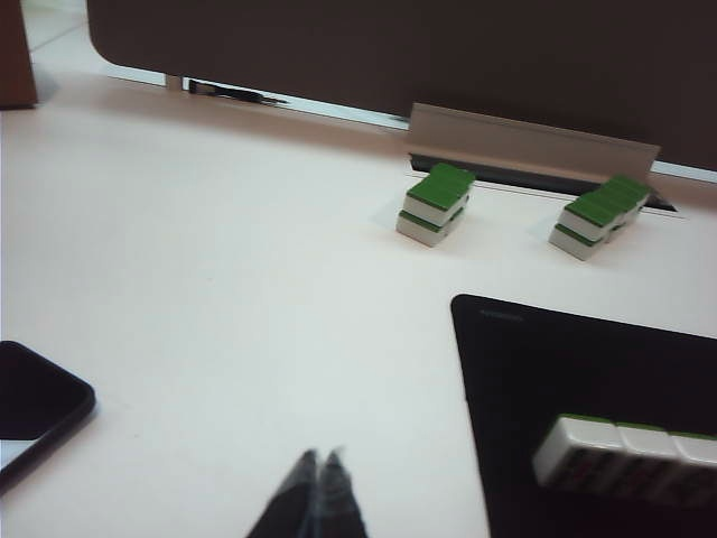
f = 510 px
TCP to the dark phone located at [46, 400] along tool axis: 0.132 meters
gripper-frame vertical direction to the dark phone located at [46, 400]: down
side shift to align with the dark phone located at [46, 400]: left 0.158 meters
